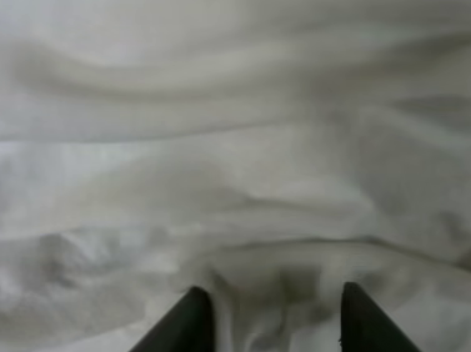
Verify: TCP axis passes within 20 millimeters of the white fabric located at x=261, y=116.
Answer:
No
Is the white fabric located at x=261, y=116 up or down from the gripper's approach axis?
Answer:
Up
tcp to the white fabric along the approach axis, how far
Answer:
About 24 millimeters
